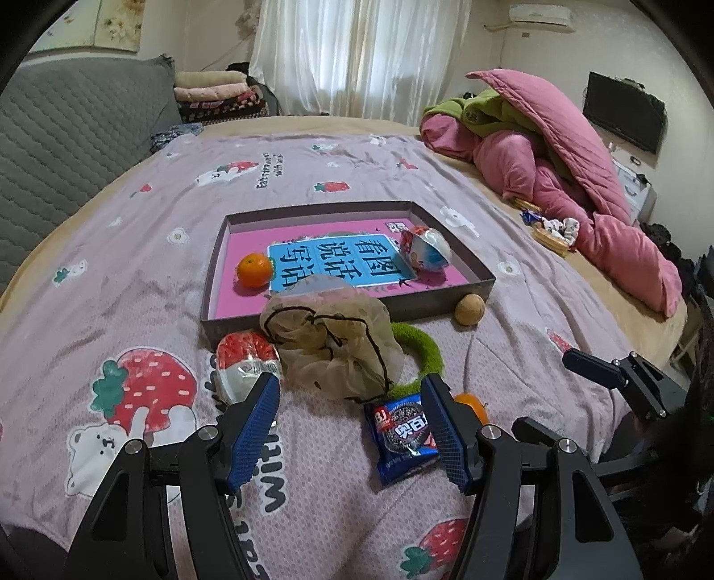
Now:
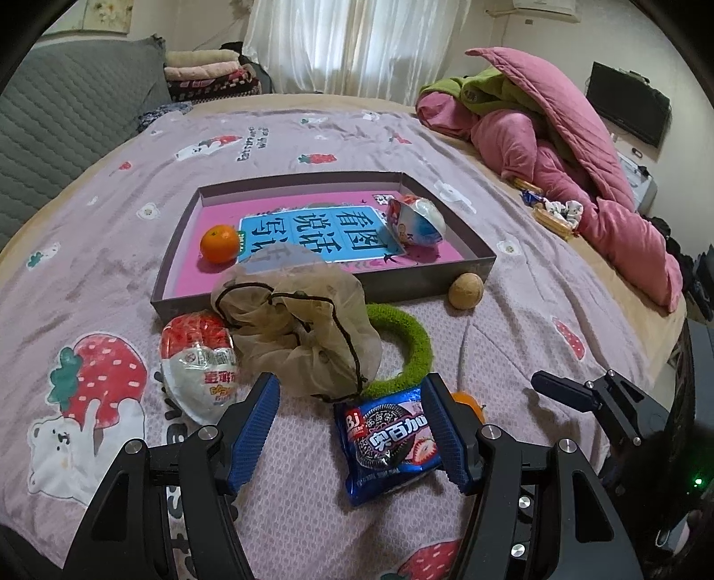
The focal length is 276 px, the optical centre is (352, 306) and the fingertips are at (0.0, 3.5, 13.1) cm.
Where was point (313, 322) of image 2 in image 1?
[346, 338]
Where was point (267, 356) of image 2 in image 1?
[309, 366]
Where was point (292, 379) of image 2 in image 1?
[328, 385]
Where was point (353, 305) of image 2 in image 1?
[379, 324]
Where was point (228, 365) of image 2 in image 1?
[277, 374]
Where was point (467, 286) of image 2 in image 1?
[470, 305]
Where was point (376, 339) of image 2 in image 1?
[398, 351]
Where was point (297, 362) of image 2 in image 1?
[334, 370]
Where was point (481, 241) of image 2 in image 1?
[483, 265]
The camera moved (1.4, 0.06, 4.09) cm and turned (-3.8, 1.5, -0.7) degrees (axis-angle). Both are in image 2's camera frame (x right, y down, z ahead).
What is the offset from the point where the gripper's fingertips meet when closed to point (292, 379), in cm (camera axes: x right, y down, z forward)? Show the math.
In image 1: (328, 385)
Lens distortion: too large to triangulate
Estimated depth ≈ 15.4 cm
Right of the camera ≈ -3.5 cm
Down from the camera ≈ 4.2 cm
Offset = (right, down, depth) - fingertips = (-3.5, 4.2, 15.4) - (0.0, 3.5, 13.1) = (-3.5, 0.7, 2.3) cm
Would closing now pinch that exact spot? no
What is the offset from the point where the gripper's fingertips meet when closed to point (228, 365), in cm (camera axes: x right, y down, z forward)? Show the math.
In image 1: (277, 374)
Lens distortion: too large to triangulate
Estimated depth ≈ 14.6 cm
Right of the camera ≈ -7.2 cm
Down from the camera ≈ 3.4 cm
Offset = (right, down, depth) - fingertips = (-7.2, 3.4, 14.6) - (0.0, 3.5, 13.1) = (-7.2, -0.1, 1.5) cm
Would closing now pinch that exact spot? no
